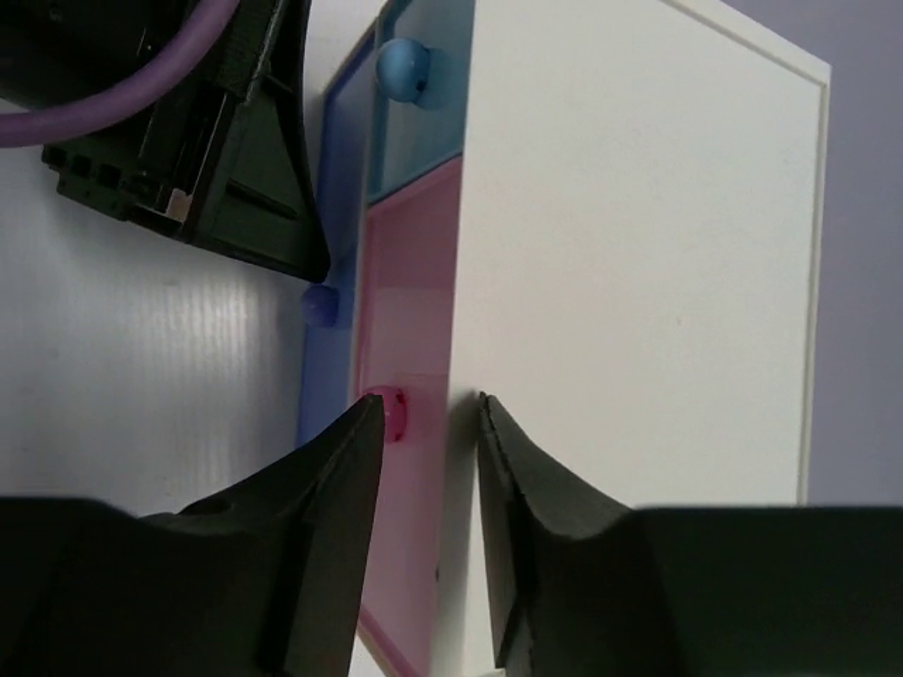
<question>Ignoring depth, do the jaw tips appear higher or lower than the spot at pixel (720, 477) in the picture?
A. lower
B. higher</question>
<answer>B. higher</answer>
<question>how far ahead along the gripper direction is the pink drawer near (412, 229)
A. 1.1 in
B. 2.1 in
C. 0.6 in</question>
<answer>B. 2.1 in</answer>
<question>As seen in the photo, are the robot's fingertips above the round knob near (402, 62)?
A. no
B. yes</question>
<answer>A. no</answer>
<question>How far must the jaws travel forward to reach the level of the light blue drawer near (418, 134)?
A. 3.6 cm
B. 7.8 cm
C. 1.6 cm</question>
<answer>B. 7.8 cm</answer>
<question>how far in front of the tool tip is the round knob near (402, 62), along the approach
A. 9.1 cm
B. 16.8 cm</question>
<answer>A. 9.1 cm</answer>
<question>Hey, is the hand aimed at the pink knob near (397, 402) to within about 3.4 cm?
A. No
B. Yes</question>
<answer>B. Yes</answer>
